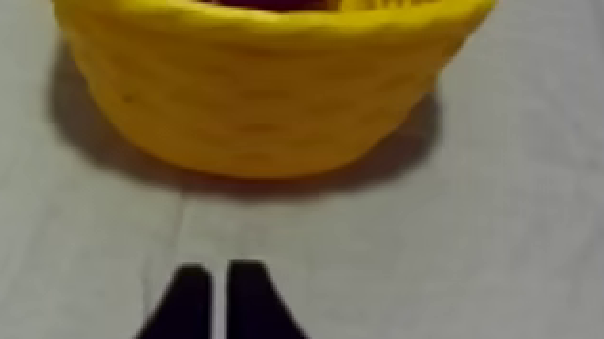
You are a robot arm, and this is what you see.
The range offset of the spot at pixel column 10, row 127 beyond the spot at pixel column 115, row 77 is 5.3 cm.
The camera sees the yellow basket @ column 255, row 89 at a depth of 25.2 cm.
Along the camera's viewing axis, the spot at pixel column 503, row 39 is 40.0 cm out.
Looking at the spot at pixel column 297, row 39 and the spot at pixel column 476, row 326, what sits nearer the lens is the spot at pixel column 297, row 39.
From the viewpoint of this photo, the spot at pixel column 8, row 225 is 28.5 cm away.
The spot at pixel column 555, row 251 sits 31.8 cm from the camera.
